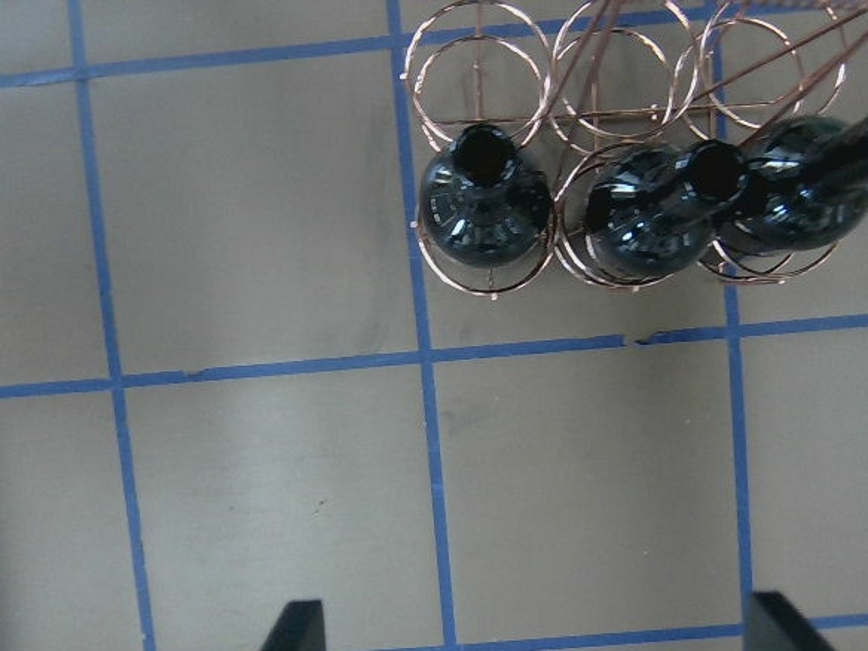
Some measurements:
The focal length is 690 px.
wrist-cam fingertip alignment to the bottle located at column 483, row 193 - Left 1.1 cm; up 11.3 cm.
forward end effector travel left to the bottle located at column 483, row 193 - 12.8 cm.
